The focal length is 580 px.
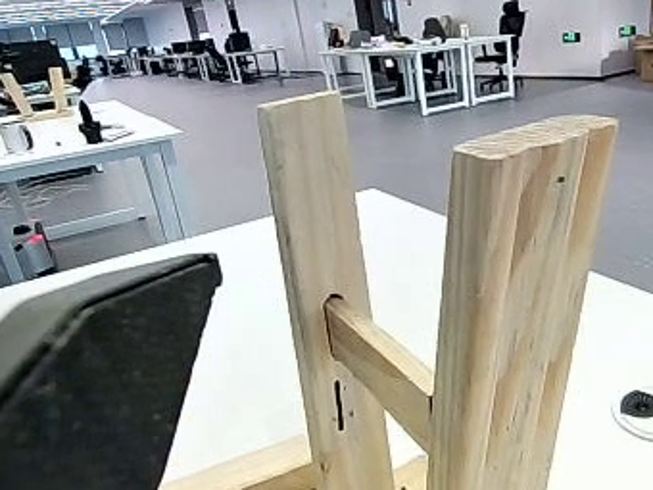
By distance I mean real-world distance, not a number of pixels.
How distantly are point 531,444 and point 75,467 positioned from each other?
0.394ft

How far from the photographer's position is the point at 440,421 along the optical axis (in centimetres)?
14.0

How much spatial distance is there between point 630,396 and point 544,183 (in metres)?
0.329

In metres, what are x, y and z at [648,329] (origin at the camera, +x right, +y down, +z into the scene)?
(0.261, 0.070, 0.439)

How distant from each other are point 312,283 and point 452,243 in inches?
5.91

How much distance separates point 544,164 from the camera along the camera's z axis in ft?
0.363

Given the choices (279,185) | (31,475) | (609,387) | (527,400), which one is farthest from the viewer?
(609,387)

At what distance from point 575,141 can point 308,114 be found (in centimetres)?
13.1

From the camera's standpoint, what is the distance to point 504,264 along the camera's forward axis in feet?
0.377

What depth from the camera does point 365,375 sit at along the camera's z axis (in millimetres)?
236

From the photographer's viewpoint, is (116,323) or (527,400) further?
(527,400)

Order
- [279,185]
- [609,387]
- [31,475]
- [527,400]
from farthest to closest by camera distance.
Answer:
[609,387]
[279,185]
[527,400]
[31,475]

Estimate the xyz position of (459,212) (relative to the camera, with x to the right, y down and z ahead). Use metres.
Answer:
(0.026, -0.006, 0.111)

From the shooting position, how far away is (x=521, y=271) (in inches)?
4.69

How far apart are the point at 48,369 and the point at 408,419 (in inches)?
6.26

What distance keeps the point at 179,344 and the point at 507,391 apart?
0.080 meters

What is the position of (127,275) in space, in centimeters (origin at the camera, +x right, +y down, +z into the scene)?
(-2.6, 0.4, 8.5)

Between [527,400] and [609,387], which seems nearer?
[527,400]

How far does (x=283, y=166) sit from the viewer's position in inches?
9.17

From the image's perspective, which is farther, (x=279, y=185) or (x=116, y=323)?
(x=279, y=185)

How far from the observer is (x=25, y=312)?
7.5 cm

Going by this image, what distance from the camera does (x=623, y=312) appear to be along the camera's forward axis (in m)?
0.472

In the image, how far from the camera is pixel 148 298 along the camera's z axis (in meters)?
0.085
